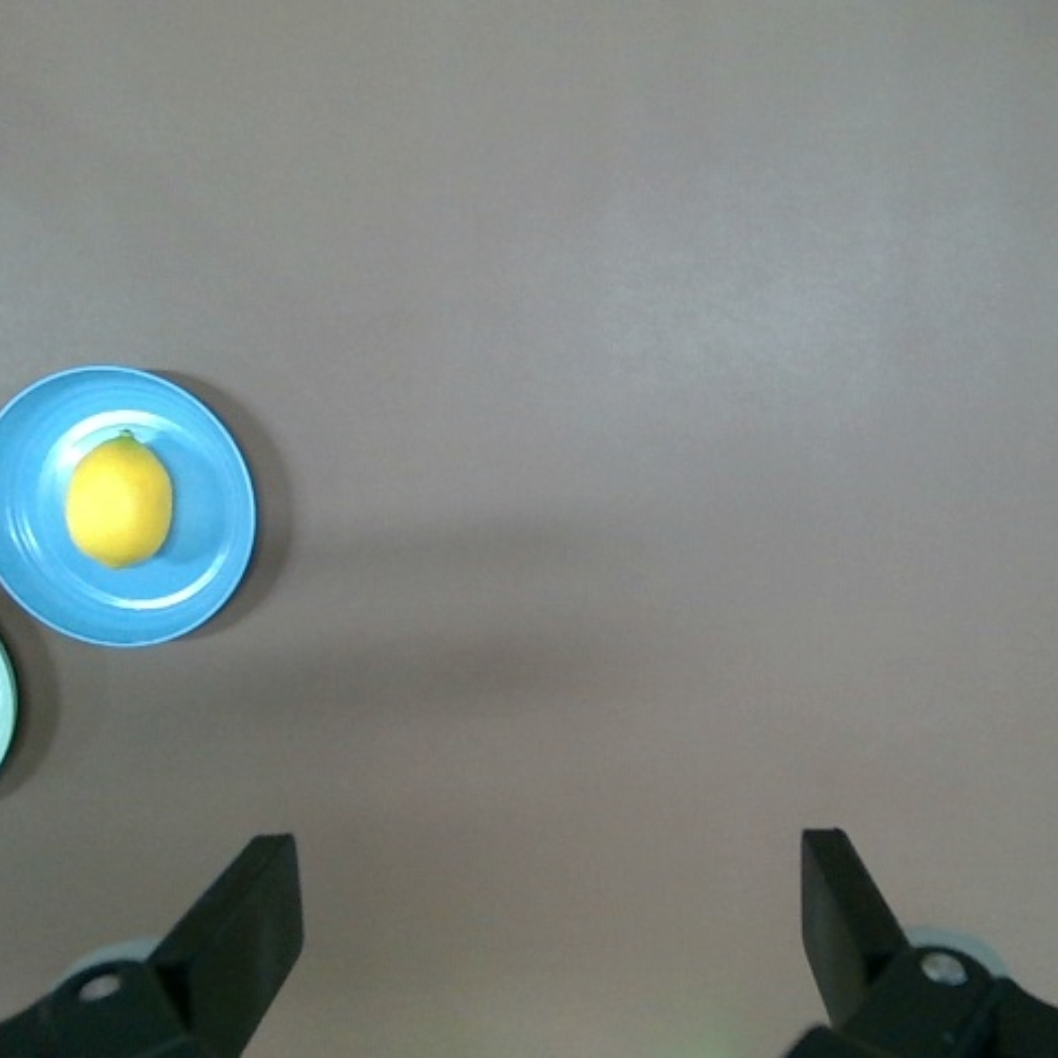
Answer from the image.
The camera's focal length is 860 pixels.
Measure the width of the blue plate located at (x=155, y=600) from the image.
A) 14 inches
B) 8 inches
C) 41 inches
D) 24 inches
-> B
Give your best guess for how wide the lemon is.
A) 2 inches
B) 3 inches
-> B
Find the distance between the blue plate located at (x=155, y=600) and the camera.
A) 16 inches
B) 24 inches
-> B
